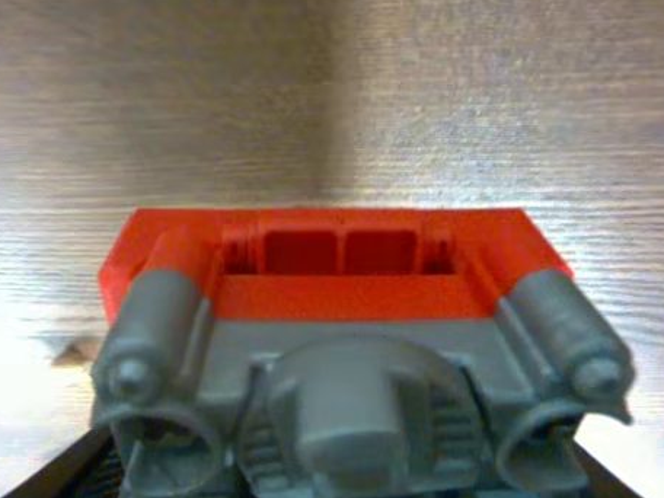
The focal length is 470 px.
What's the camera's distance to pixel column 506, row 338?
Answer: 66 mm.
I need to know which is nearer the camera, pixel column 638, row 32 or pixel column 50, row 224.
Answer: Pixel column 638, row 32, it seems.
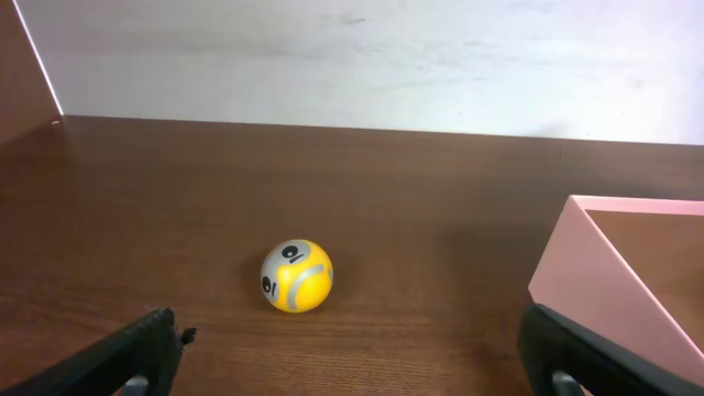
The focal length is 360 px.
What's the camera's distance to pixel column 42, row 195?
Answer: 428 mm.
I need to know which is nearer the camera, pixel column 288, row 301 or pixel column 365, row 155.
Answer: Pixel column 288, row 301, it seems.
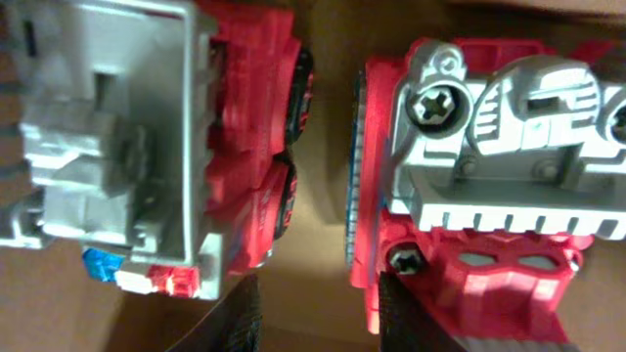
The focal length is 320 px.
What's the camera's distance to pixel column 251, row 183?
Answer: 93 mm.
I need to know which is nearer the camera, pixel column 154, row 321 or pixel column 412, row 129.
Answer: Pixel column 412, row 129, it seems.
